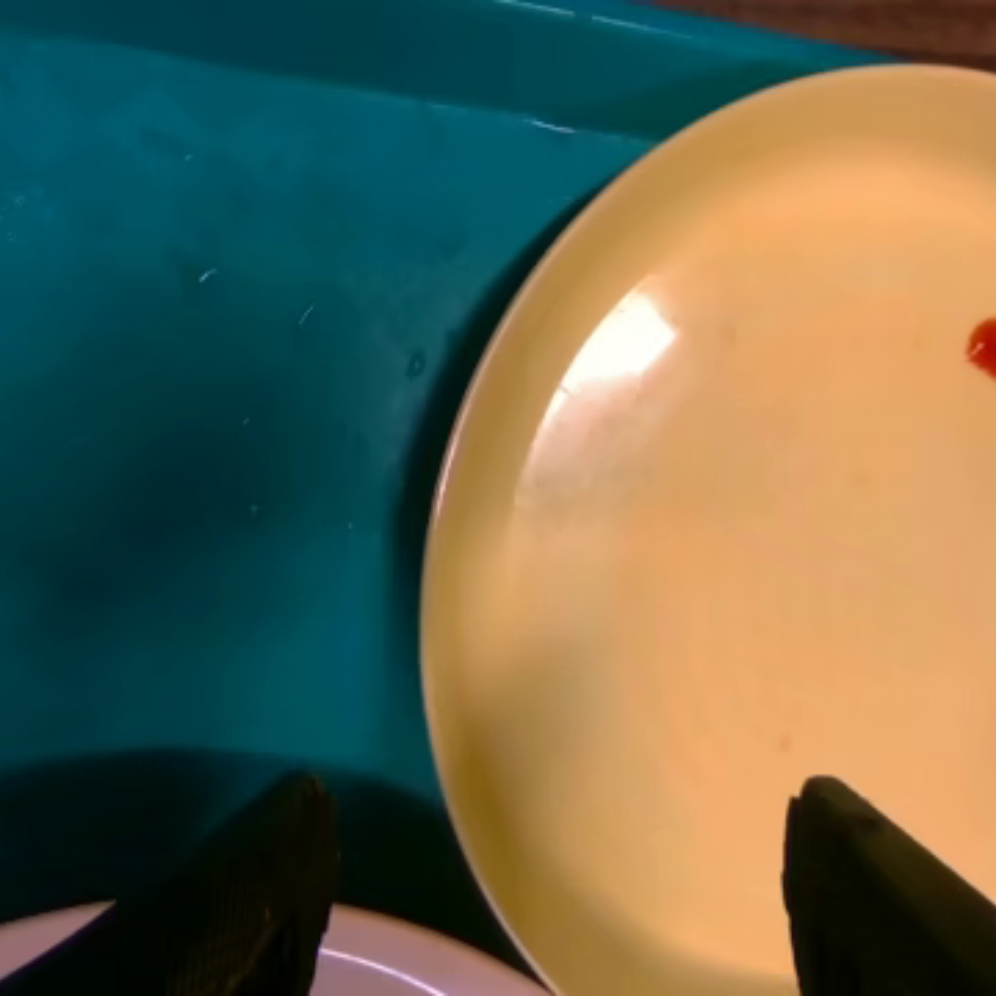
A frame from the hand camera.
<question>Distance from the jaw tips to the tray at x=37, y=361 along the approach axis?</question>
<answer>The tray at x=37, y=361: 2.5 in.</answer>
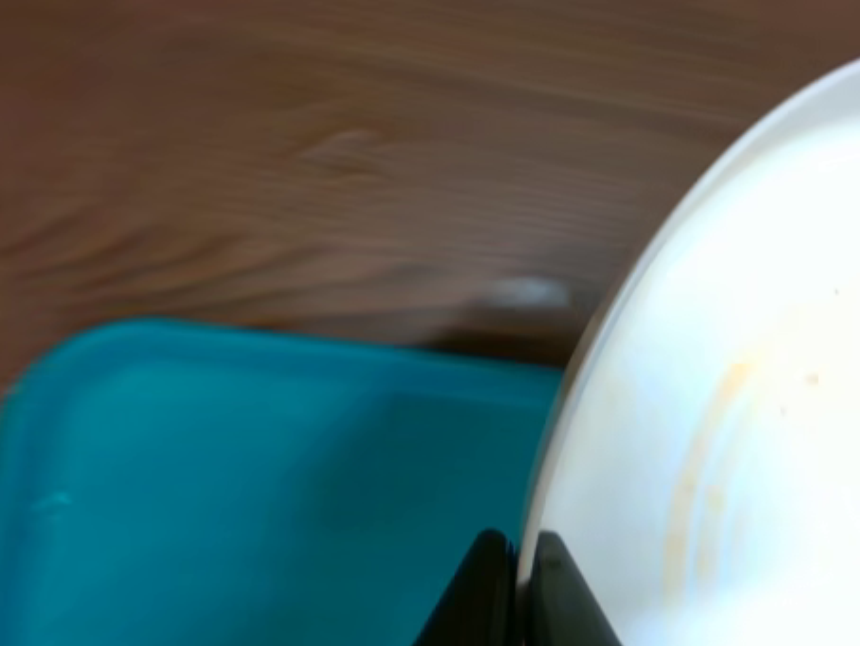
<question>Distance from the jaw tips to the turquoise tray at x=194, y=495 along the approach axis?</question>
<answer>The turquoise tray at x=194, y=495: 4.9 in.</answer>
